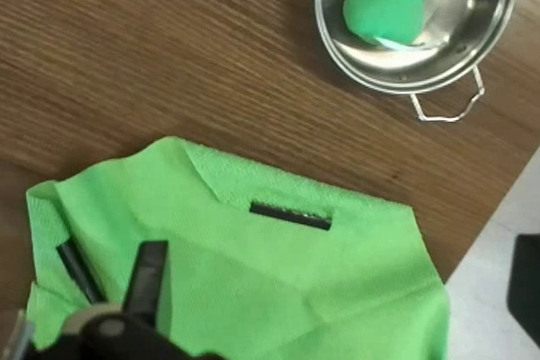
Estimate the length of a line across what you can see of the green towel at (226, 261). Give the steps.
Real size ~ 26.4 cm
Opposite edges: (30, 230), (448, 297)
Apparent size = sqrt((448 - 30)**2 + (297 - 230)**2) = 423 px
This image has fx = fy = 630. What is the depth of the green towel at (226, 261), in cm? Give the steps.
Depth = focal length * real size / apparent size = 630 * 26.4 / 423 = 39.3 cm
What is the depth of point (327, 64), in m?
0.359
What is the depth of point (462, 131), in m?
0.379
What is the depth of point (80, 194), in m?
0.364
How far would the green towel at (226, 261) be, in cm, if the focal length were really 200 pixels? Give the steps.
Depth = focal length * real size / apparent size = 200 * 26.4 / 423 = 12.5 cm
